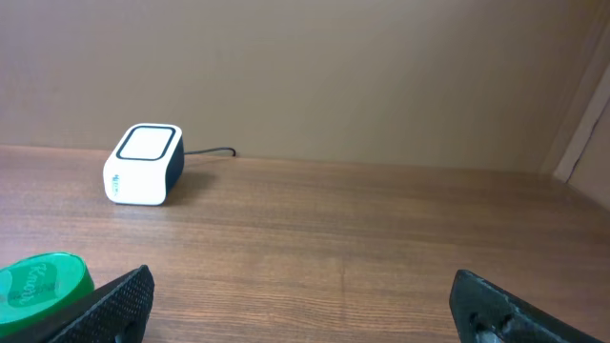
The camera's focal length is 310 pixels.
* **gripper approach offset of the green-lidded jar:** 8.9 centimetres.
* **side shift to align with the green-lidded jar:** Left by 18.0 centimetres.
